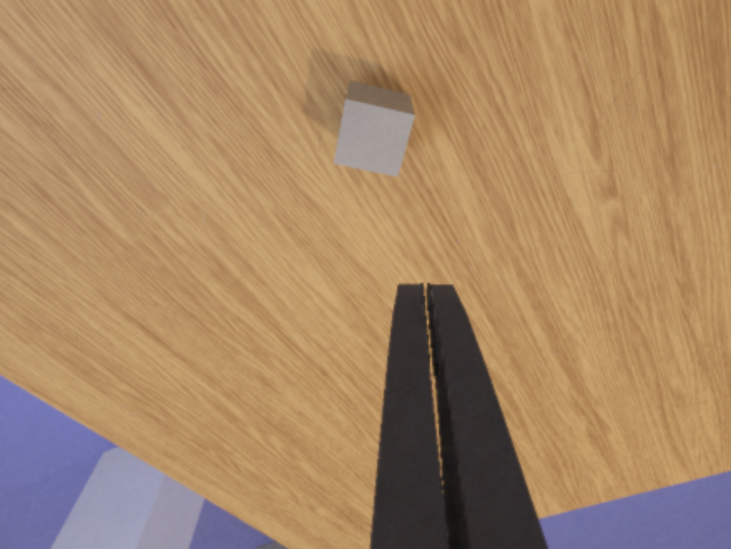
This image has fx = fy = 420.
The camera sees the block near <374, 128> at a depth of 23.0 centimeters.
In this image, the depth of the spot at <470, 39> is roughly 23.1 centimeters.
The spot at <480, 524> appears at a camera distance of 6.5 centimeters.
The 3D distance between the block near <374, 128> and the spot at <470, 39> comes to 8.1 centimeters.
